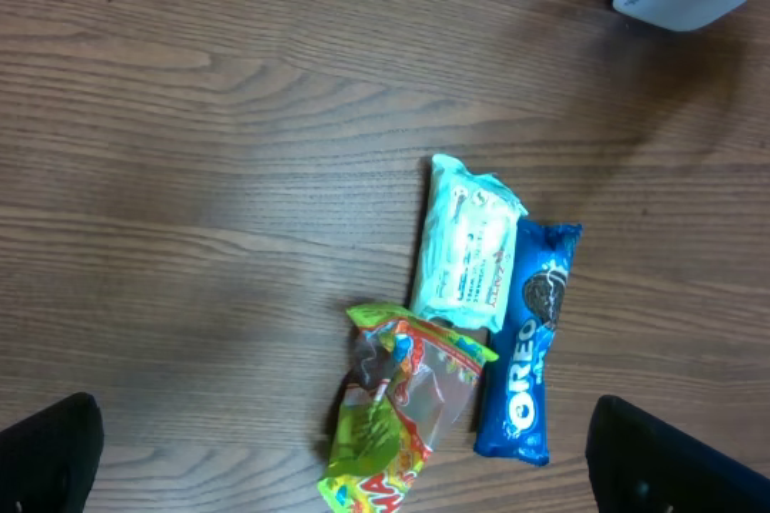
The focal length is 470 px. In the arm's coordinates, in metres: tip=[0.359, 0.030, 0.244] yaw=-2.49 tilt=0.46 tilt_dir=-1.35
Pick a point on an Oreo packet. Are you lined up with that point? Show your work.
Oreo packet: pixel (512, 436)
Going straight down, the gripper lands at: (266, 290)
Error right in the image ≈ 0.185 m
Error up in the image ≈ -0.112 m
Image right, in the arm's axes = (cos(yaw), sin(yaw)) = (cos(-2.49), sin(-2.49)) = (-0.795, -0.606)
Image up, in the arm's axes = (-sin(yaw), cos(yaw)) = (0.606, -0.795)
Move = error right × image right + error up × image up = 0.185 × (-0.795, -0.606) + (-0.112) × (0.606, -0.795) = (-0.215, -0.023) m
Goal = tip + move = (0.359, 0.030) + (-0.215, -0.023) = (0.144, 0.007) m
Distance to move = √((-0.215)² + (-0.023)²) = 0.216 m
Lined up (within 0.02 m)? 0.216 ≥ 0.02, so no
